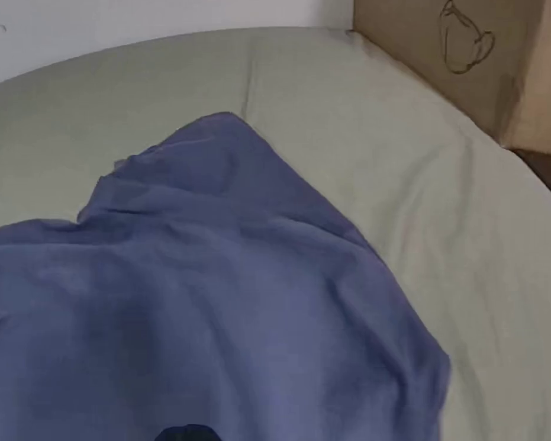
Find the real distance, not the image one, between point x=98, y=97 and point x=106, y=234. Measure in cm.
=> About 34.0 centimeters.
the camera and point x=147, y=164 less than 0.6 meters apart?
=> Yes.
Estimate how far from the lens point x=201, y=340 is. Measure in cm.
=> About 19.5 centimeters.
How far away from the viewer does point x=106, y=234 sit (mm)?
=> About 256 millimeters.
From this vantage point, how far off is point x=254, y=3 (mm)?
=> About 780 millimeters.
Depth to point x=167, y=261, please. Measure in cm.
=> About 23.9 centimeters.
